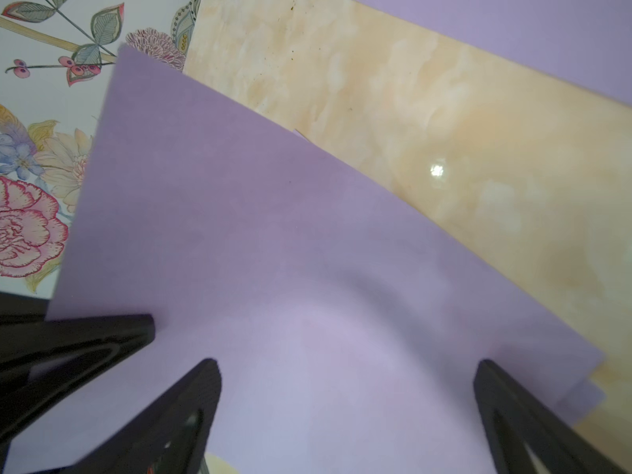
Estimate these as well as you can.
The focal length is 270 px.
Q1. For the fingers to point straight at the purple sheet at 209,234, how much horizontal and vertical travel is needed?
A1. 5.8 cm left, 3.7 cm up

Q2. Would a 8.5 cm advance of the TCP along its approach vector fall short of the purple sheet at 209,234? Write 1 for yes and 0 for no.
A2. 0

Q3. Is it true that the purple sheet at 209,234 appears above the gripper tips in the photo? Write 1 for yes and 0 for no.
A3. 1

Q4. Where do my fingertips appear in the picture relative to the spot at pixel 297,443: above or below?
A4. above

